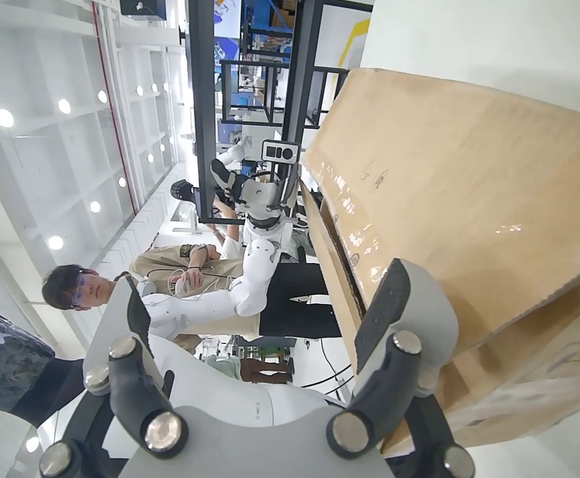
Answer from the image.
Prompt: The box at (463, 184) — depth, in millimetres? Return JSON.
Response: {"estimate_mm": 111}

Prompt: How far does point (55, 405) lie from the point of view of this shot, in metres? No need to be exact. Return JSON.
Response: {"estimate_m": 0.37}

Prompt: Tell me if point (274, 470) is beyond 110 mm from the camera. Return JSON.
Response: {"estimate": false}

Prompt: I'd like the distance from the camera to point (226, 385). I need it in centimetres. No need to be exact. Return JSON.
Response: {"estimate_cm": 52}

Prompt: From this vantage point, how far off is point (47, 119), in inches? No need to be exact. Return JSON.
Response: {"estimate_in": 122}

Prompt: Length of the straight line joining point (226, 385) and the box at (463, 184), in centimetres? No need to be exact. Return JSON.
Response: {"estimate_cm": 58}

